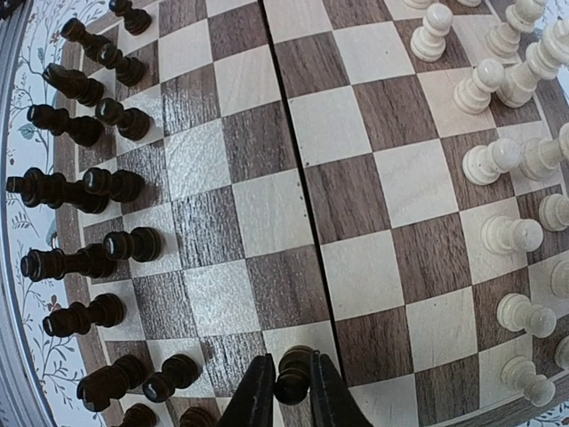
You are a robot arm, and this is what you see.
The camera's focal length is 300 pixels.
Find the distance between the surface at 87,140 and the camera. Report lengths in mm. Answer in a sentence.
The surface at 87,140 sits about 134 millimeters away.
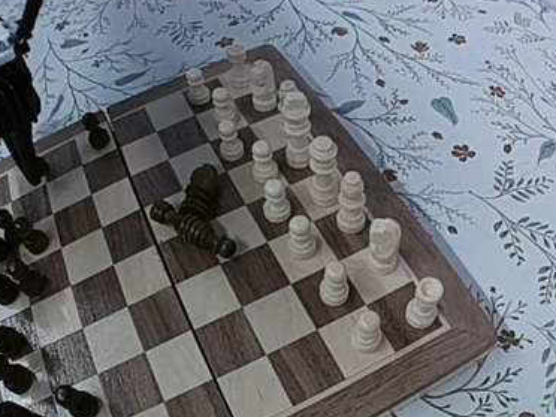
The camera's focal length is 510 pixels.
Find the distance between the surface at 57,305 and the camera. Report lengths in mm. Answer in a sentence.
The surface at 57,305 sits about 281 millimeters away.
